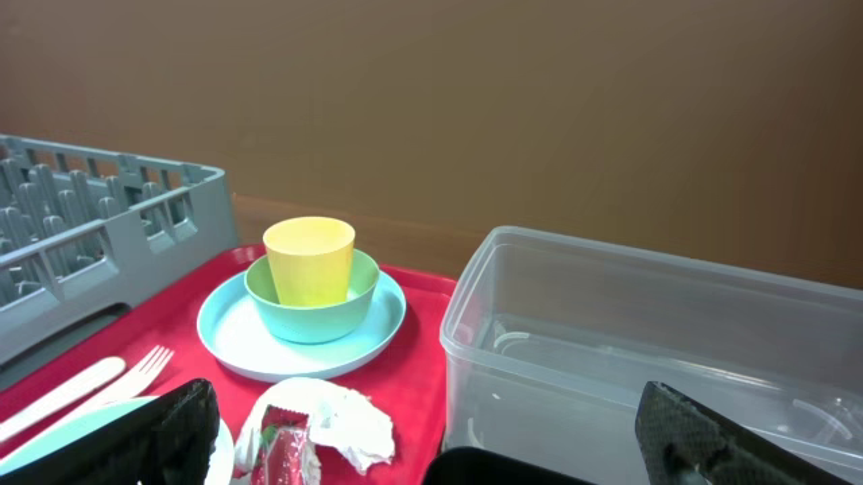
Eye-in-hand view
The cup at <309, 259> sits 10.8 in from the gripper's fingertips.
